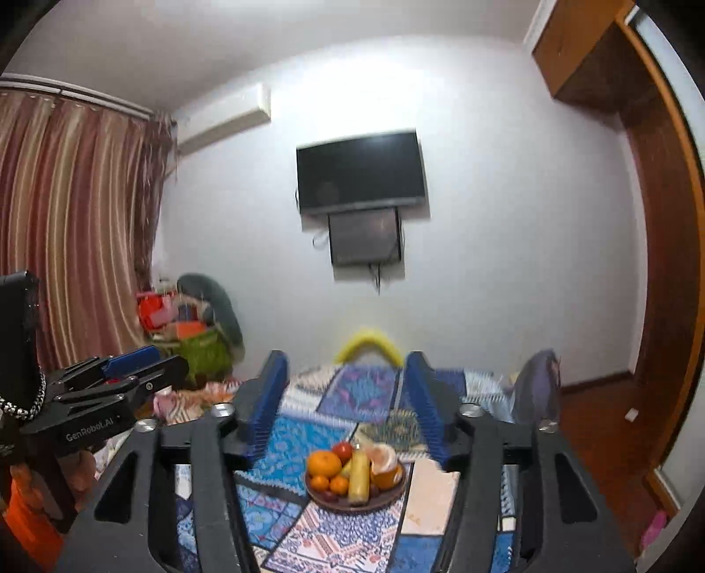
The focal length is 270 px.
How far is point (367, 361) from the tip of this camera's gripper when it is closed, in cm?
155.0

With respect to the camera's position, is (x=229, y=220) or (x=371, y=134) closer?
(x=371, y=134)

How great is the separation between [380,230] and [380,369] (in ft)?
2.641

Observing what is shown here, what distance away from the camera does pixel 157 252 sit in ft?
6.184

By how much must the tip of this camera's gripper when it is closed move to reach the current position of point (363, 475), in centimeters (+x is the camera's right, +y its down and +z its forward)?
(3.3, 28.3, 26.9)

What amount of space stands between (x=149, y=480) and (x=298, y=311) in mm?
1674

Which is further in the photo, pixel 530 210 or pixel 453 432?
pixel 530 210

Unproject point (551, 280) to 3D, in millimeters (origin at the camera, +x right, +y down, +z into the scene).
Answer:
(1243, -70, 1292)

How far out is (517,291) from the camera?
1.360 m

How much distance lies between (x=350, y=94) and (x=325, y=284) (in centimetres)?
125.9

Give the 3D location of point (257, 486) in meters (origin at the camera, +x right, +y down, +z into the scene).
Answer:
(-0.174, 0.387, 0.422)

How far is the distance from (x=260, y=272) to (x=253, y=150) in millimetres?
867

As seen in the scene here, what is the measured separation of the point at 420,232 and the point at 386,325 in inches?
22.51

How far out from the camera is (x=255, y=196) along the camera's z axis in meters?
1.681

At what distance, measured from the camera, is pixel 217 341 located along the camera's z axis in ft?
5.595

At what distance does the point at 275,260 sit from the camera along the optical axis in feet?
5.571

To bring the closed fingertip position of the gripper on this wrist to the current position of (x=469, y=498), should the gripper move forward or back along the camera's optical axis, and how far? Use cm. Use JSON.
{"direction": "back", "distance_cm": 8.3}

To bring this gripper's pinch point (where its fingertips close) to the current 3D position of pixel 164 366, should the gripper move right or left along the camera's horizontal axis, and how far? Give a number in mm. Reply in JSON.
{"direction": "left", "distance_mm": 127}

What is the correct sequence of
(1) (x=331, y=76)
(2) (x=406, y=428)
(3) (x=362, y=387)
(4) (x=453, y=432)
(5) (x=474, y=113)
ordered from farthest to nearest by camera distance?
(1) (x=331, y=76), (5) (x=474, y=113), (3) (x=362, y=387), (2) (x=406, y=428), (4) (x=453, y=432)

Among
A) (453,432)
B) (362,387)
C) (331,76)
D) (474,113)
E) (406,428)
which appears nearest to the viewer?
(453,432)

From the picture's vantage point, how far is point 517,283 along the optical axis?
1355 millimetres

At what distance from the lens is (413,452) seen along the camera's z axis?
513 millimetres

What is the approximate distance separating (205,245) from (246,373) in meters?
0.990

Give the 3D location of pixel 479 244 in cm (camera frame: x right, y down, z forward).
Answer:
(75.7, -26.6, 138.6)

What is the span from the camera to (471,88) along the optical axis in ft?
4.043

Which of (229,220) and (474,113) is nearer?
(474,113)

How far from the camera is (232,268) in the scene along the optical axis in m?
1.781
